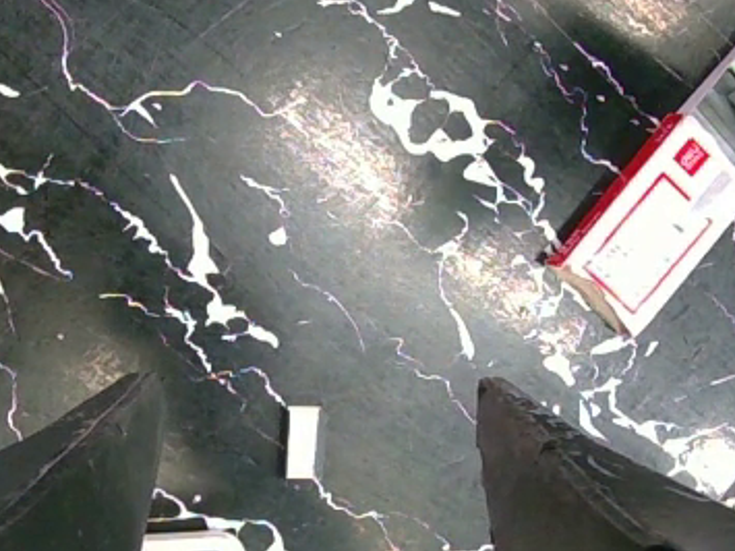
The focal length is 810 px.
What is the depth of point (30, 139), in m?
0.25
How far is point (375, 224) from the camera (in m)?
0.27
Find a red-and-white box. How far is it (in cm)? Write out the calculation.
Position in the image: (680, 193)
Endpoints: (588, 303), (722, 143)
Apparent span = √((722 - 588)² + (303 - 143)²) = 209 px
Real span ≈ 7.0 cm
Distance = focal length × real span / apparent span = 810 × 7.0 / 209 = 27.1 cm
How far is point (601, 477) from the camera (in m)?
0.10
